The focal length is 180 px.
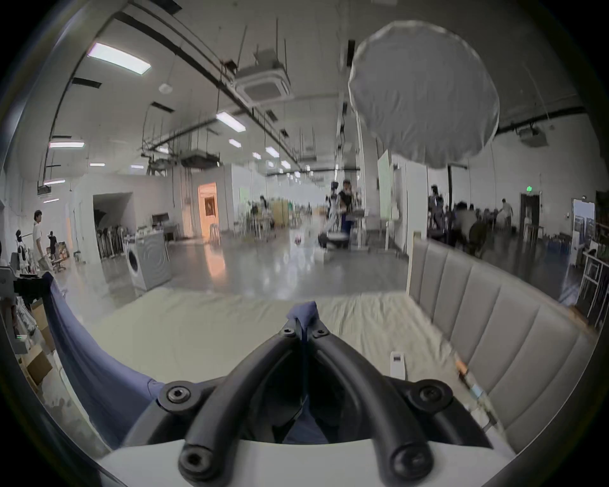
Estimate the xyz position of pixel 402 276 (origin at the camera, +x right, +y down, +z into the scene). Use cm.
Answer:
(141.3, 47.3, 233.8)

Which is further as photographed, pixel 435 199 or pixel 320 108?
pixel 320 108

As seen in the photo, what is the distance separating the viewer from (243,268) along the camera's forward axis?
3.144m

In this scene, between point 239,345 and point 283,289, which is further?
point 283,289

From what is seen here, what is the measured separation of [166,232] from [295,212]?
547.1 centimetres

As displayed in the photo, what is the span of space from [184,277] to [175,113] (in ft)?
20.669

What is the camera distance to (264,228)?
21.246 ft

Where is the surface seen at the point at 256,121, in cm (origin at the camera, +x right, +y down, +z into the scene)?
(-138.1, -349.3, 427.4)

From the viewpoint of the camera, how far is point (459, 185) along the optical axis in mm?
4828

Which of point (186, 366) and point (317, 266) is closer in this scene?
point (186, 366)

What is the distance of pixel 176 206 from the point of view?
635.0 centimetres

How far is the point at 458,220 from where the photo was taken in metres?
2.662

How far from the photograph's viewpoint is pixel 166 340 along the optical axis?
2.025 ft

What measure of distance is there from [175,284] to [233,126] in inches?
165.26

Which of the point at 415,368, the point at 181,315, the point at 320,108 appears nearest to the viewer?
the point at 415,368

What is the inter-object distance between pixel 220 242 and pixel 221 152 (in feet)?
14.010

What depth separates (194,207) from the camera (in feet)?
22.562

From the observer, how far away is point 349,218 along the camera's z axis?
3.943 m

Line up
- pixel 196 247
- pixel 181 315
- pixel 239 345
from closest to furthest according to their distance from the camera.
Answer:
pixel 239 345 → pixel 181 315 → pixel 196 247

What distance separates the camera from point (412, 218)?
274.0 cm

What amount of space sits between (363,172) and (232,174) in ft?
16.545

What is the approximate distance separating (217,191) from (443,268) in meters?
7.855

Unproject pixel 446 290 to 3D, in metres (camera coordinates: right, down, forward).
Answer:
(0.593, 0.197, 0.587)
